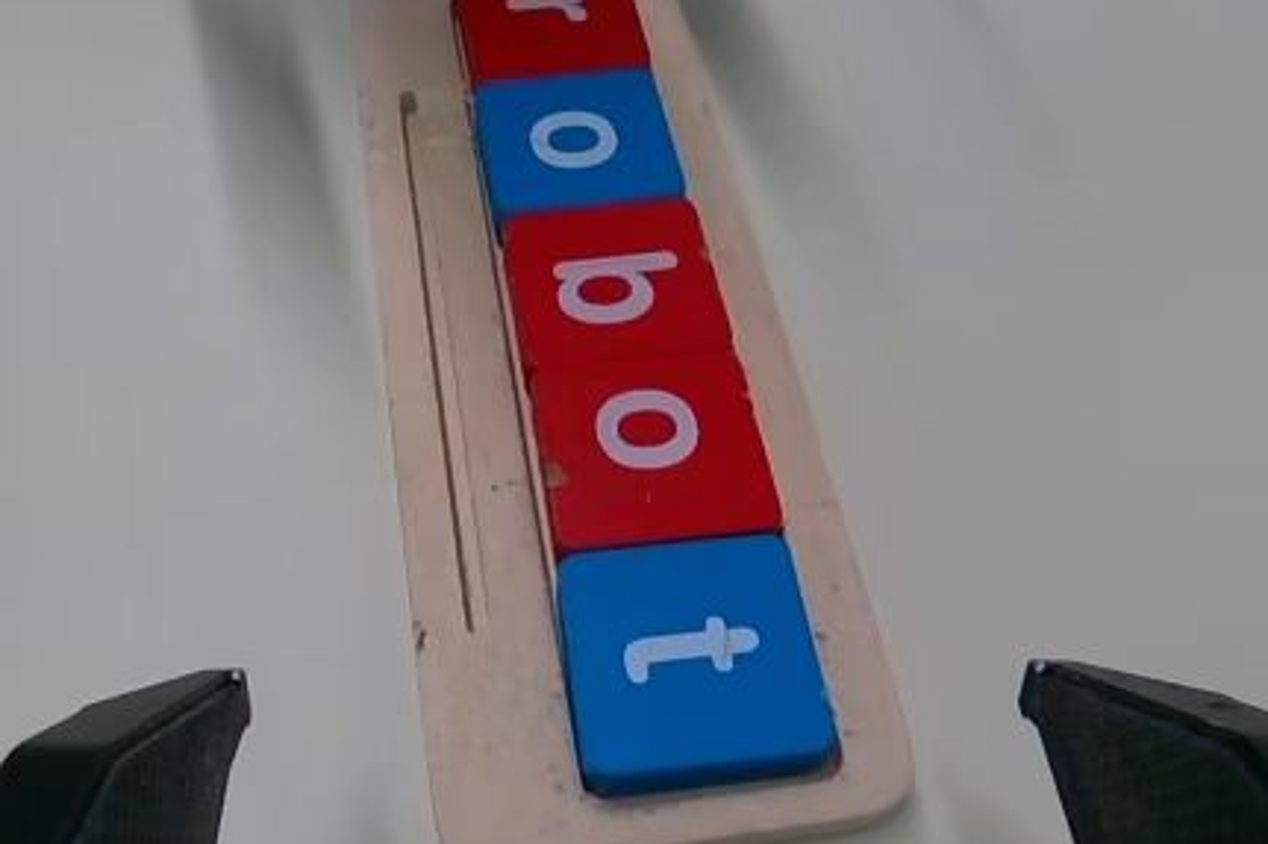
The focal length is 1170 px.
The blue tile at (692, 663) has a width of 3.2 centimetres.
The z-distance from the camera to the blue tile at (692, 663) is 15.1 centimetres.
